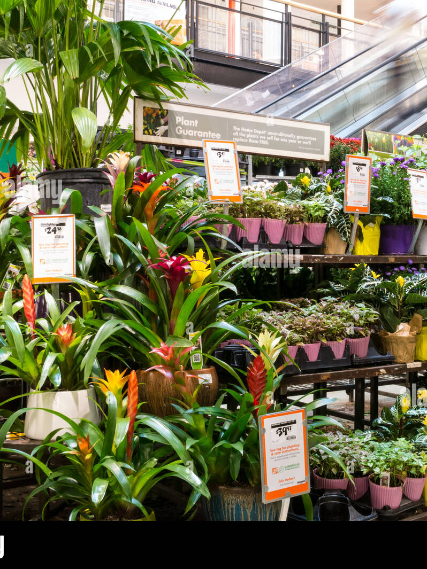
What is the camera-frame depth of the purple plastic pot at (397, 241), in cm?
295.9
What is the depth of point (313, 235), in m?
2.705
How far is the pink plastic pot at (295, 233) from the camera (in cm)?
264.4
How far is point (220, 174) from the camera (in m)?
2.395
